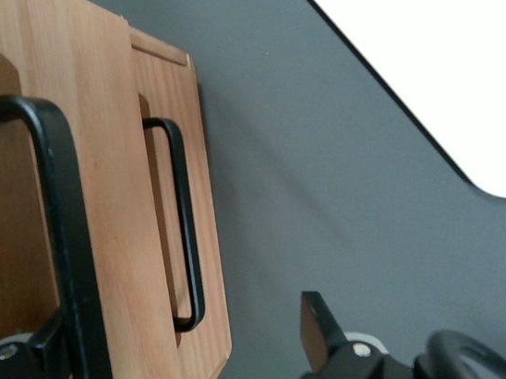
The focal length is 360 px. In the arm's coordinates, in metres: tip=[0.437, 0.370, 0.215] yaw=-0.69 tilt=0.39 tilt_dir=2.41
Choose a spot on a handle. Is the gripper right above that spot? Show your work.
Handle: at (183, 325)
Going straight down, the gripper lands at: (291, 202)
Error right in the picture ≈ -0.058 m
Error up in the picture ≈ -0.075 m
Picture right, in the arm's axes = (cos(yaw), sin(yaw)) = (cos(-0.69), sin(-0.69)) = (0.771, -0.637)
Picture up, in the arm's axes = (-sin(yaw), cos(yaw)) = (0.637, 0.771)
Move = error right × picture right + error up × picture up = -0.058 × (0.771, -0.637) + (-0.075) × (0.637, 0.771) = (-0.092, -0.021) m
Target = tip + move = (0.437, 0.370) + (-0.092, -0.021) = (0.345, 0.349) m
Length of the move = √((-0.092)² + (-0.021)²) = 0.094 m
Lined up (within 0.02 m)? 0.094 ≥ 0.02, so no
